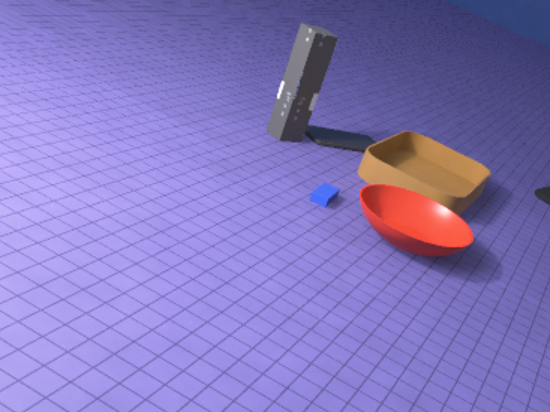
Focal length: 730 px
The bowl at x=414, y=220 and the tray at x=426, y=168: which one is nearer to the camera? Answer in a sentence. Measured from the camera, the closer of the bowl at x=414, y=220 and the tray at x=426, y=168 is the bowl.
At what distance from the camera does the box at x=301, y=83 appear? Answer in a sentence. From where the picture was taken, the box at x=301, y=83 is about 44.2 inches away.
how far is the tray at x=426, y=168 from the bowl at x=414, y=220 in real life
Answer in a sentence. In the real scene, the bowl at x=414, y=220 and the tray at x=426, y=168 are separated by 11.1 inches, point to point.
